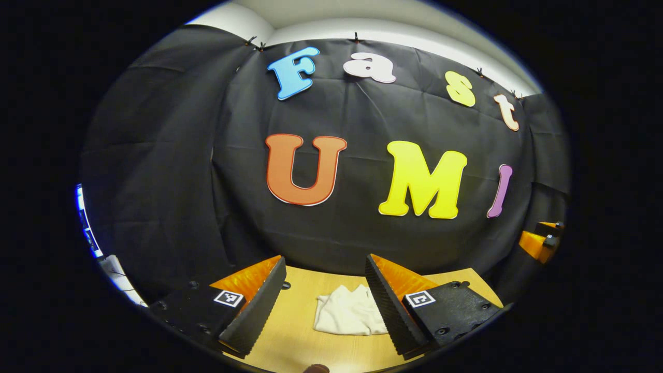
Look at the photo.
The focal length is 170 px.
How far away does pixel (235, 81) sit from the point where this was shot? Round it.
0.52 meters.
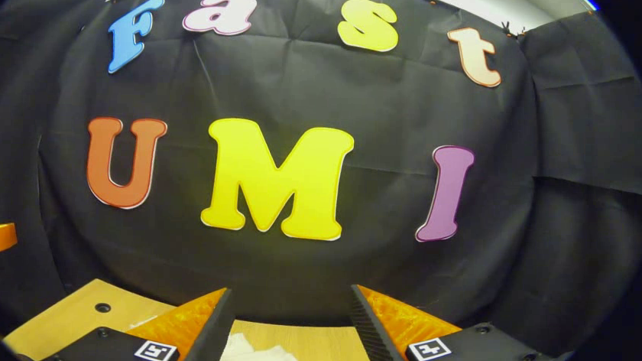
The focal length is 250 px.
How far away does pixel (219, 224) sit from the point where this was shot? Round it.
0.60 meters.
